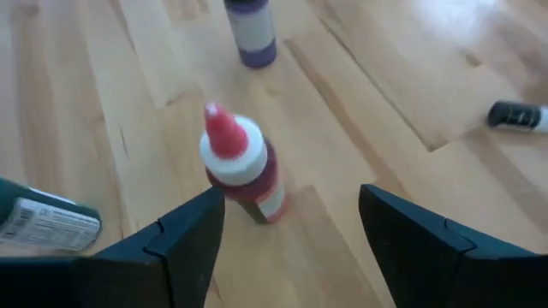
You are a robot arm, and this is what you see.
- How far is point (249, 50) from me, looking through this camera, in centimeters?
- Looks like 23.4 centimeters.
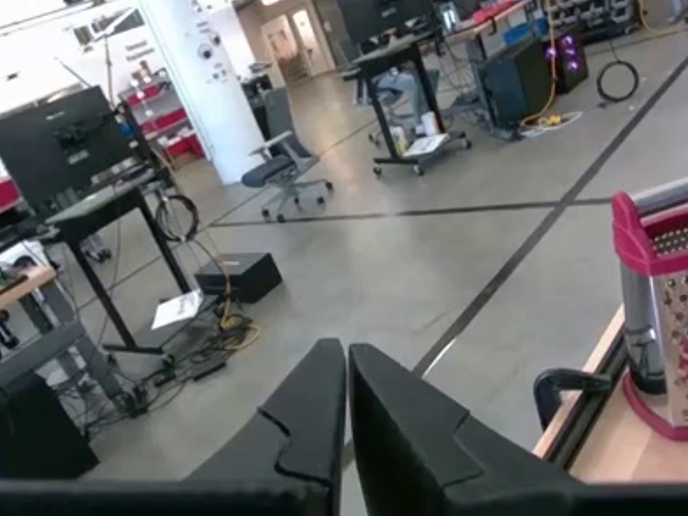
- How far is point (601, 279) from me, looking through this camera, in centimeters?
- Looks like 239.4 centimeters.
